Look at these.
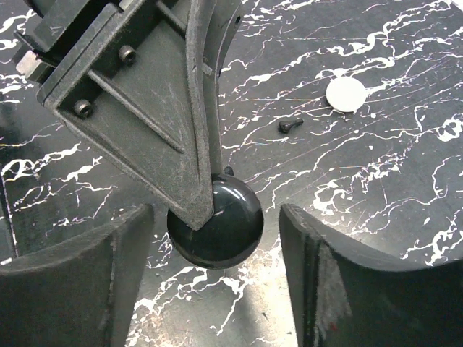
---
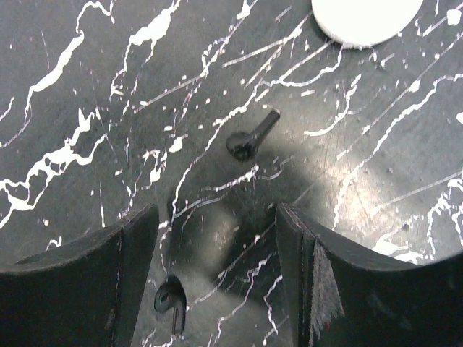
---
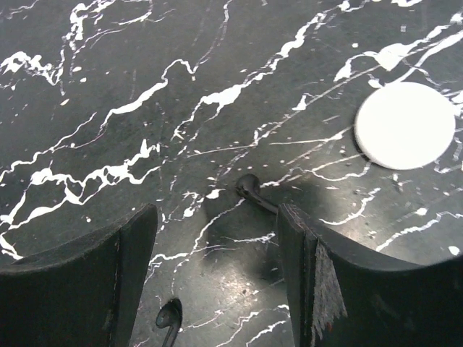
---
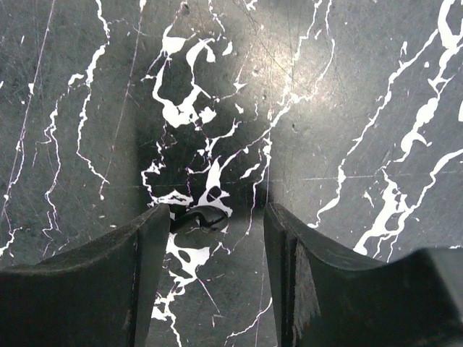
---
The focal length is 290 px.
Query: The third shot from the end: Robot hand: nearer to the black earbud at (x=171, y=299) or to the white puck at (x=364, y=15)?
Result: the black earbud
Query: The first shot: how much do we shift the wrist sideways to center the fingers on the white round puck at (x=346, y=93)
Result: 159 mm right
